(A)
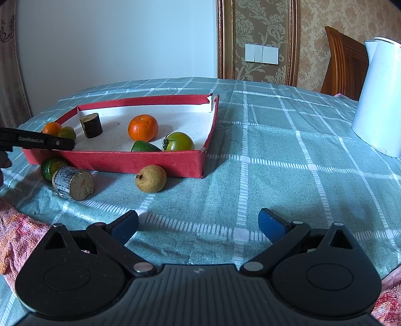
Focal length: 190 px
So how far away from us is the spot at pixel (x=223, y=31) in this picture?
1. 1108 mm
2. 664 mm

2

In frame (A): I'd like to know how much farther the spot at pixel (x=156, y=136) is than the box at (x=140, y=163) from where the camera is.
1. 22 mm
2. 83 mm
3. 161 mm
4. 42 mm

2

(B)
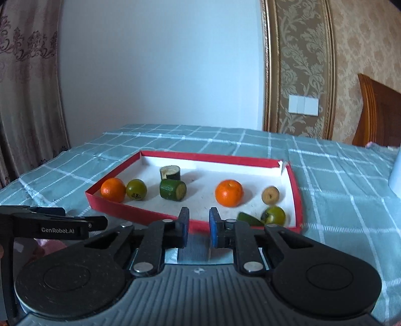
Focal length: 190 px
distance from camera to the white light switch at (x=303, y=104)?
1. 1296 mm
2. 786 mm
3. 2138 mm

2

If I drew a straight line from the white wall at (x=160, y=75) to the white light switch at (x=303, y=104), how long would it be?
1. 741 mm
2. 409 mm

1

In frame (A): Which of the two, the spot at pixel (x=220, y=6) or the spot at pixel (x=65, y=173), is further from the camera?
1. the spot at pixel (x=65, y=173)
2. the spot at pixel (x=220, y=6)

2

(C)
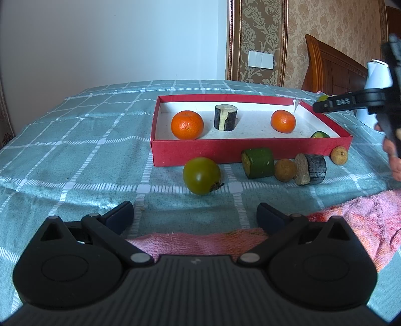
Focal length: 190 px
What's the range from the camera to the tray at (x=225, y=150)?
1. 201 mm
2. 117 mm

1

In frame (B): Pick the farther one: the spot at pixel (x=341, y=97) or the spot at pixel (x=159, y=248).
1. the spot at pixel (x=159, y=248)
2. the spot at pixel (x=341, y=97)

2

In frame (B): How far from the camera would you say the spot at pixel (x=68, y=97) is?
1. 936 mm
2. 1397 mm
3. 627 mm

1

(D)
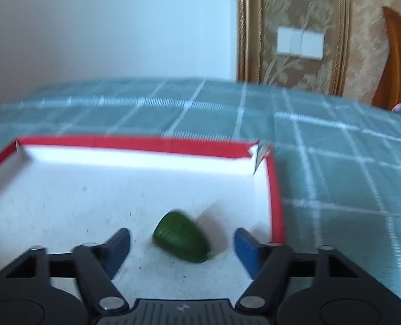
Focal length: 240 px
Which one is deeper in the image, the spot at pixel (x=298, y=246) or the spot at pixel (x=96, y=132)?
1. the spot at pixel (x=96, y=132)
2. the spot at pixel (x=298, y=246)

1

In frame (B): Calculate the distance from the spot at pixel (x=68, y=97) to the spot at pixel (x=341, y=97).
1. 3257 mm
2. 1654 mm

2

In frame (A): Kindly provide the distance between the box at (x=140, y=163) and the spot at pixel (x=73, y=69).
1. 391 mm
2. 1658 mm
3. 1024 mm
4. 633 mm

3

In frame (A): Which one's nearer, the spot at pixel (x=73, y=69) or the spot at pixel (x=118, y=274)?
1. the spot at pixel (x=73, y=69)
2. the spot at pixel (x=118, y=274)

2

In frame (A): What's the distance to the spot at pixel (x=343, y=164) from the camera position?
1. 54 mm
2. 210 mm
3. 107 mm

2

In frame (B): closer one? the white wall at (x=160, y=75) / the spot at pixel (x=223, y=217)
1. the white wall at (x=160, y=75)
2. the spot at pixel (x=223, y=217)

2

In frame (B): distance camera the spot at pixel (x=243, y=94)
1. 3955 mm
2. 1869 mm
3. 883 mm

3

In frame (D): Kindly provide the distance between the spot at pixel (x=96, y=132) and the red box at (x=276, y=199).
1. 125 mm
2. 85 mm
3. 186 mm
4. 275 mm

4

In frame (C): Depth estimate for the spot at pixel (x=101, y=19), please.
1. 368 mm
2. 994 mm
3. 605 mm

3

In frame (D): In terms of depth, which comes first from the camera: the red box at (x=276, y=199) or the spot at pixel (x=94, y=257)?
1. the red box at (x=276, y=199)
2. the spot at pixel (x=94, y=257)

2

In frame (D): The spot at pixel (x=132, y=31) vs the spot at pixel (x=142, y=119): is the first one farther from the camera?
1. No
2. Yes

2

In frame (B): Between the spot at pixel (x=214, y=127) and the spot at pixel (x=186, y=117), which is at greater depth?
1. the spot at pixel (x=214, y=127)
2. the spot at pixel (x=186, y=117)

2

